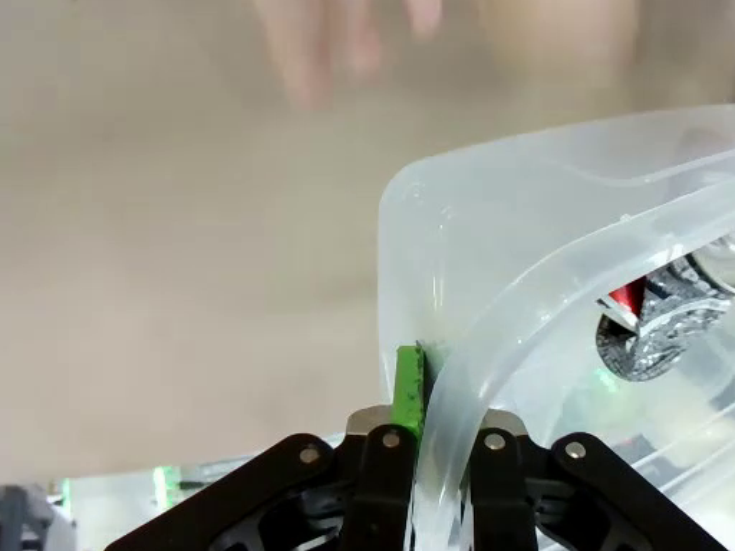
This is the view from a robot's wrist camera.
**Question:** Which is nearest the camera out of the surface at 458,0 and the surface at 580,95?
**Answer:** The surface at 458,0.

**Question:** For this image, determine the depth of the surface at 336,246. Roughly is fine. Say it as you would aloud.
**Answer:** Forty-one centimetres.

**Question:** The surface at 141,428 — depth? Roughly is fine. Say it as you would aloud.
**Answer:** Forty-three centimetres.

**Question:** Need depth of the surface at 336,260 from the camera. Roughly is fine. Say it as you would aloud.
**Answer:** Forty-two centimetres.

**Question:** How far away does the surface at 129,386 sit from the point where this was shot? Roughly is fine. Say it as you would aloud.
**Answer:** Forty centimetres.

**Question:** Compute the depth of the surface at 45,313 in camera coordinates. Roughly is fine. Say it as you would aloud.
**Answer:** Thirty-three centimetres.

